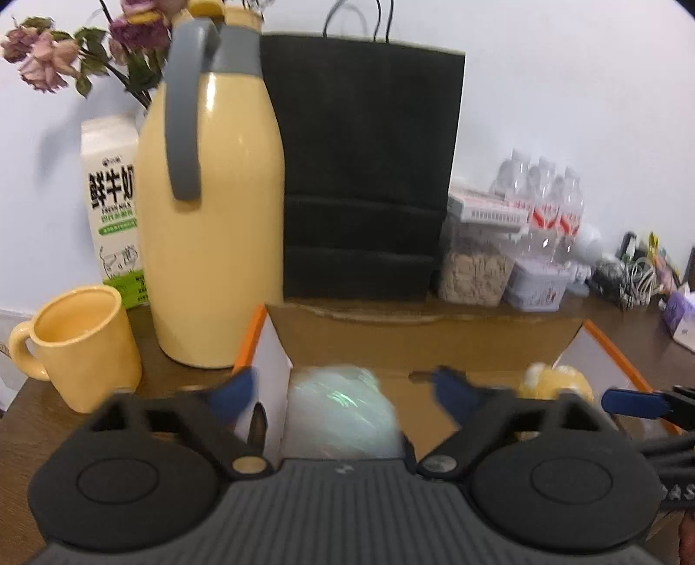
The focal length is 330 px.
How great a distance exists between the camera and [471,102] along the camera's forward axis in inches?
16.44

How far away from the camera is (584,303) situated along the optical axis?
48.0cm

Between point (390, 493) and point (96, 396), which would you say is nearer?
point (390, 493)

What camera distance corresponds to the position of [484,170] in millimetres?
474

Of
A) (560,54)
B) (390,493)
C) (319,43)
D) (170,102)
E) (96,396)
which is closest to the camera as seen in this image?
(390,493)

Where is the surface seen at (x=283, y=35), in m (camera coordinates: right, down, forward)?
(-0.070, -0.290, 0.280)

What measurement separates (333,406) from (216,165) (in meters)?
0.17

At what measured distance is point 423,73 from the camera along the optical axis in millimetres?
298

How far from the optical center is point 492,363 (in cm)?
29.4

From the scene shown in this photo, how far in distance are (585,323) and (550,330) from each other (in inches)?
1.89

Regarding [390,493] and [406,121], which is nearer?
[390,493]

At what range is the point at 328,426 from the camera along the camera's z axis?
0.397 feet

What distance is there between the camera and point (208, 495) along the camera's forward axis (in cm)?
4.7

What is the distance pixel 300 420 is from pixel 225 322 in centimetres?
15.9

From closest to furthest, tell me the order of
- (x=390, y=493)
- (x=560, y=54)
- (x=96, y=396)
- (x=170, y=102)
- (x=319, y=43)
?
(x=390, y=493) → (x=170, y=102) → (x=96, y=396) → (x=319, y=43) → (x=560, y=54)

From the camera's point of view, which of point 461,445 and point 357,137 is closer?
point 461,445

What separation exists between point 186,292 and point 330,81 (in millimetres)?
269

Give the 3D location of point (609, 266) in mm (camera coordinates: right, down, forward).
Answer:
(549, -50, 506)

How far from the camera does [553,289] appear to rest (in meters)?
0.43

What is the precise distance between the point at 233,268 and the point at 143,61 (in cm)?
28.8

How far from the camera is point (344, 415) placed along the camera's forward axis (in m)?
0.12

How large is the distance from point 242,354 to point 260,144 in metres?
0.15

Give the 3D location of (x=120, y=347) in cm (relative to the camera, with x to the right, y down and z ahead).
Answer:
(-18.3, 4.7, 21.5)
